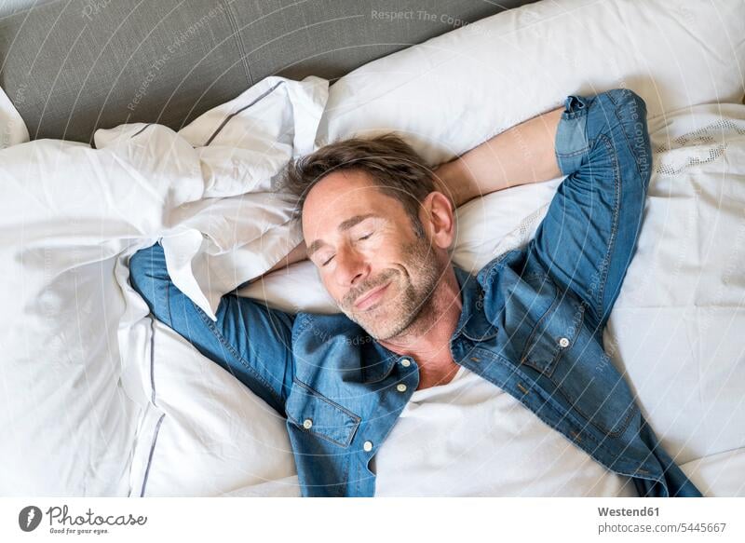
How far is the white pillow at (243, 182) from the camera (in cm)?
93.7
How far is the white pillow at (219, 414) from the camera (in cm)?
87.4
